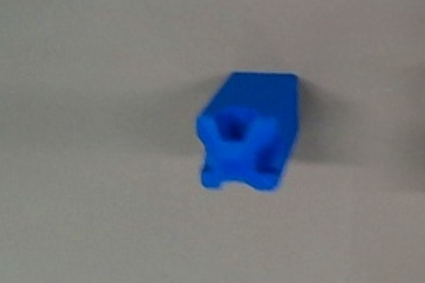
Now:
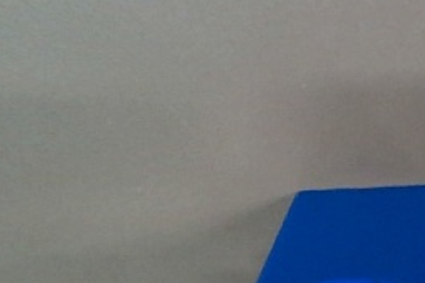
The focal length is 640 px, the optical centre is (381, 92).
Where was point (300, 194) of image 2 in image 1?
[231, 74]
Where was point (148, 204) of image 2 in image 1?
[159, 73]
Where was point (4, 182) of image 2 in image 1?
[91, 58]
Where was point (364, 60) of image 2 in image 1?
[263, 13]
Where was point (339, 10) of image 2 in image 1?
out of view
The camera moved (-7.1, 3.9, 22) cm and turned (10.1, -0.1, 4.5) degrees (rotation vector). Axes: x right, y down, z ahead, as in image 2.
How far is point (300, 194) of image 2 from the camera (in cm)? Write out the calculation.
Match in image 1: (231, 74)
Lens distortion: small
Corrected for the turn = (231, 74) rotated by (-10.1, 0.1, -4.5) degrees = (234, 199)
Shift in x = 234 - 300 = -66 px
Pixels from centre = 234 - 381 = -147 px
Depth = (focal length * move right - pixels from centre * move ahead) / shift = (640 * (-7.1) - (-147) * 22) / (-66) = (-4544 - (-3234)) / (-66) = -1310 / (-66) = 19.8 cm
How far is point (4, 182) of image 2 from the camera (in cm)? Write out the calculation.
Match in image 1: (91, 58)
Lens distortion: too large to triangulate
Estimated depth: about 20.3 cm
